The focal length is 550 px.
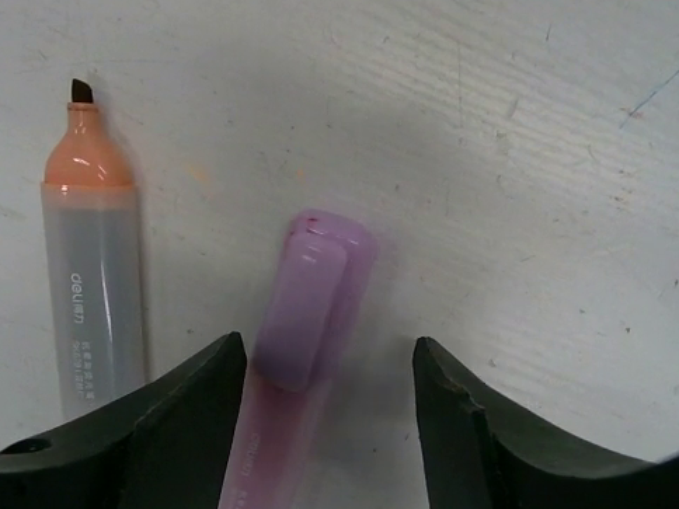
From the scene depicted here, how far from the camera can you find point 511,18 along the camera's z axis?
13.6 centimetres

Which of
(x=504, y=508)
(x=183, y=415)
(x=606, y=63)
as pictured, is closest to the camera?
(x=504, y=508)

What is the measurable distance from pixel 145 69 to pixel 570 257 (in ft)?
0.40

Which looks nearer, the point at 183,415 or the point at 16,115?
the point at 183,415

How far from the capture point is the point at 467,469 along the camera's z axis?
8.7cm

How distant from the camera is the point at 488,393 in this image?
0.10 m

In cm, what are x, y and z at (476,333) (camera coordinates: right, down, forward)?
(3.8, 2.2, 15.3)

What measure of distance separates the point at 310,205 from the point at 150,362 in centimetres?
6.7

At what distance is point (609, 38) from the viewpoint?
0.14 meters

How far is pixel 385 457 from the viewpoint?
16.3 cm

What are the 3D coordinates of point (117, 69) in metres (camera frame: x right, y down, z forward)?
(-0.058, -0.048, 0.146)

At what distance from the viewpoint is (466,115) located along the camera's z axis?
0.464 feet

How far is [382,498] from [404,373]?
43mm

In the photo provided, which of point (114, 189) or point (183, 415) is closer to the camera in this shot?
point (183, 415)

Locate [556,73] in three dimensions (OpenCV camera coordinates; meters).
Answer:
(0.054, -0.045, 0.138)

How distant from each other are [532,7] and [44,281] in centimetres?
15.0

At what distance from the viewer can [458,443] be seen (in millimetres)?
96

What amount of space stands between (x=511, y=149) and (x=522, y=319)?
0.152 ft

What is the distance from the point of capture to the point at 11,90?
149mm

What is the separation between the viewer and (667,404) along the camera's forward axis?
153mm

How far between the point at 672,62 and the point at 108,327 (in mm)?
159

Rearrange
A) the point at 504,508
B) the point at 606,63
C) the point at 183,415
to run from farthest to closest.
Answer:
the point at 606,63
the point at 183,415
the point at 504,508

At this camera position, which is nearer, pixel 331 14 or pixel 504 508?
pixel 504 508
